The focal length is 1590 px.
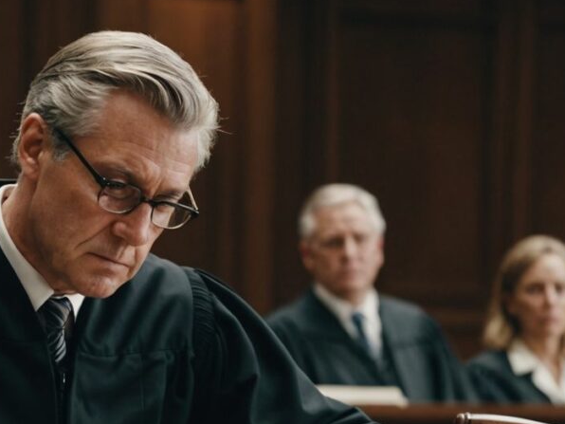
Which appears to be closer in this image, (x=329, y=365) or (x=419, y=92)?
(x=329, y=365)

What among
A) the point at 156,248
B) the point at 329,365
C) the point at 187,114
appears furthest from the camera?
the point at 156,248

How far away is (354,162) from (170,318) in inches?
242

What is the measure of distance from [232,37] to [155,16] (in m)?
0.44

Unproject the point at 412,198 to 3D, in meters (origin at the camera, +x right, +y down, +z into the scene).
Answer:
(0.76, -0.08, 9.23)

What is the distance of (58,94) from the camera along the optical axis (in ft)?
9.06

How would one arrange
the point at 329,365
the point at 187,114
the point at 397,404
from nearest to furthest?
the point at 187,114
the point at 397,404
the point at 329,365

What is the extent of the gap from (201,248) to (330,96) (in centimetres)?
121

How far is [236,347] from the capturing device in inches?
118

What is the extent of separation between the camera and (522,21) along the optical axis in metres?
9.34

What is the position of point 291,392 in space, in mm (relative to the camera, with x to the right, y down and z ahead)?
(17, 333, 2932)

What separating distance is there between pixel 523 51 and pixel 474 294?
57.0 inches

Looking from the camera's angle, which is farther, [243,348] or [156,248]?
[156,248]

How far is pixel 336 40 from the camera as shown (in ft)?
29.6

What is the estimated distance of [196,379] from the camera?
9.85ft

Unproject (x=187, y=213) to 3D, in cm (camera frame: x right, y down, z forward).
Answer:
(-17, 0, 284)

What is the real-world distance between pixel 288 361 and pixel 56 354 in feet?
1.45

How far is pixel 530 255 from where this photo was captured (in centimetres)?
680

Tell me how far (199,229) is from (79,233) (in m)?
5.73

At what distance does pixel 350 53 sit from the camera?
912 centimetres

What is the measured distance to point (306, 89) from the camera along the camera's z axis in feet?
29.6

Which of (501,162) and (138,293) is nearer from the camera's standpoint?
(138,293)

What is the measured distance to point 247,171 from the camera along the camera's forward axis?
856cm
